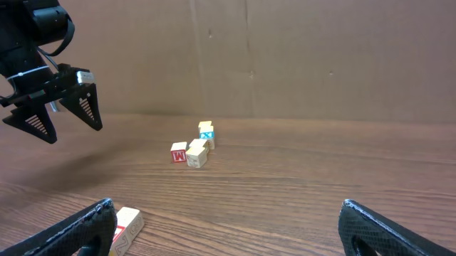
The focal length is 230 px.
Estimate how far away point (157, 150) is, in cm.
53.6
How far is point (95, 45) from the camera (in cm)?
74.0
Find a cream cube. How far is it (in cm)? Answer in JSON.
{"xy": [197, 156], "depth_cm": 44.1}
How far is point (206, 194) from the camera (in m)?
0.382
